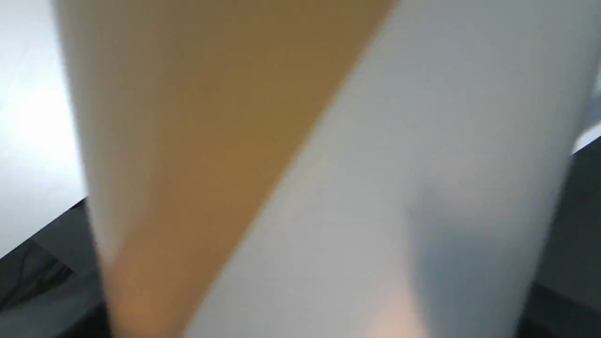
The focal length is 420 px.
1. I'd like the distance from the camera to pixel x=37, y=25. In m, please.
Maybe 0.266 m.
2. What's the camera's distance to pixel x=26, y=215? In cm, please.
Around 38.2 cm.
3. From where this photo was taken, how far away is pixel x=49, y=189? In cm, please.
About 39.0 cm.
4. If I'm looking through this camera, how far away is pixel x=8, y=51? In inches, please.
Depth: 10.2 in.
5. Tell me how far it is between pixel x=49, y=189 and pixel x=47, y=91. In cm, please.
Around 12.1 cm.
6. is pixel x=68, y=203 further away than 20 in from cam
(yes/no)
No.
